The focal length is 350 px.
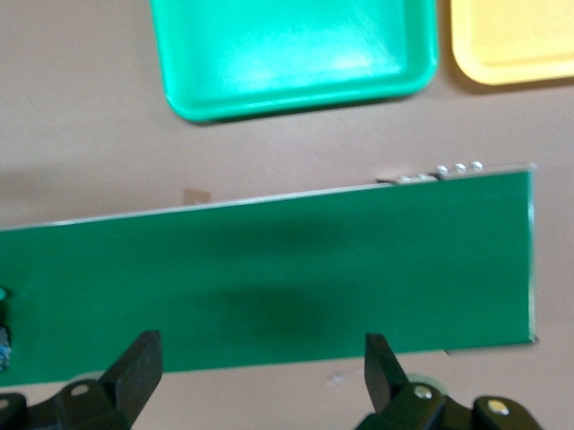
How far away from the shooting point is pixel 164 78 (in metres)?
0.322

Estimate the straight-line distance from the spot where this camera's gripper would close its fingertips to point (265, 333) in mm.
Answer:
149

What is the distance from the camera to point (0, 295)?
1.014 feet

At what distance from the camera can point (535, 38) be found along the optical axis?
32.2 cm

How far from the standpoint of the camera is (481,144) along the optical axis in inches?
13.42

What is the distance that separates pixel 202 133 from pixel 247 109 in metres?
0.059

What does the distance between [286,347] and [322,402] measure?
0.447 feet

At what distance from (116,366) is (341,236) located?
20.3 cm

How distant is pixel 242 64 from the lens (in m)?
0.338

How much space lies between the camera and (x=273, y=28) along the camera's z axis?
0.332m

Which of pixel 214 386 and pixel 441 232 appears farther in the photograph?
pixel 214 386

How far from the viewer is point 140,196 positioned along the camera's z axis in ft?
1.198

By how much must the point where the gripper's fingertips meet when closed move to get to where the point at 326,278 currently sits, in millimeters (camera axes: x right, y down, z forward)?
(43, -7, 133)

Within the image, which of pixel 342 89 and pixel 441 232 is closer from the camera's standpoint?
pixel 441 232

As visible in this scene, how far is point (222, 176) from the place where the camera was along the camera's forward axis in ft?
1.174

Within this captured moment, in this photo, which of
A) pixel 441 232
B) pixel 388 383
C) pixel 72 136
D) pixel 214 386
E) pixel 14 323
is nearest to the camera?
pixel 388 383

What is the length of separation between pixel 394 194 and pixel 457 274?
0.088m

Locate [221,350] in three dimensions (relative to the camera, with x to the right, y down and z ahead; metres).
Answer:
(-0.060, 0.120, 0.310)

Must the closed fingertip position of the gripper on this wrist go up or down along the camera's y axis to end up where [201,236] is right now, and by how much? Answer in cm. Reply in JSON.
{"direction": "up", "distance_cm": 4.2}

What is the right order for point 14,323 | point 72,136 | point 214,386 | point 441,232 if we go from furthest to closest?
1. point 214,386
2. point 72,136
3. point 14,323
4. point 441,232

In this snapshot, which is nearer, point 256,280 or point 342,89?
point 256,280

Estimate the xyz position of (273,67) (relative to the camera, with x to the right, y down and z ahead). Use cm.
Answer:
(-1.6, -14.5, 33.7)

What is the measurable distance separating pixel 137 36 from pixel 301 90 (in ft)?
0.563

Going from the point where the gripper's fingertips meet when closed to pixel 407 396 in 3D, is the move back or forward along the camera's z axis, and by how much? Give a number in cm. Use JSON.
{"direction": "back", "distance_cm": 6.1}

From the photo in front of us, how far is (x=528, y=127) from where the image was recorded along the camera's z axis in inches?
13.23

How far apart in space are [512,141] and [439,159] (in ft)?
0.239

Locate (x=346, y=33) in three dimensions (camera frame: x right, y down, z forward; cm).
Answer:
(5.5, -17.5, 32.9)
